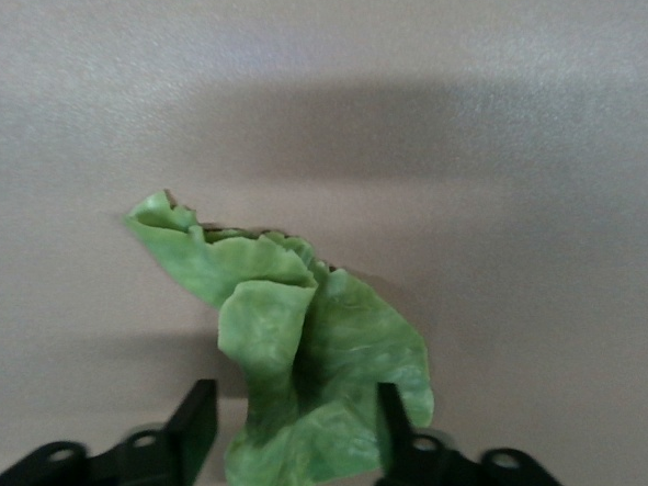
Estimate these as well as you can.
i need the depth for point 261,309
Give it in inches.
Answer:
5.5 inches
Looking at this photo, what's the depth of point 291,306 (inches)?
Answer:
5.5 inches
In this picture, how far from the camera is the leaf at 307,337 (inches)?
Answer:
6.1 inches
Any idea how far point 261,309 is from the leaf at 307,337 (inches)?
Answer:
1.0 inches
I want to know how far point 473,32 is from the camera. Give it in inches.
Answer:
5.5 inches
what is distance of point 72,263 to the camera
Give it in inches.
Answer:
5.9 inches
What's the range from the camera to point 601,137 (inches)?
Answer:
6.0 inches
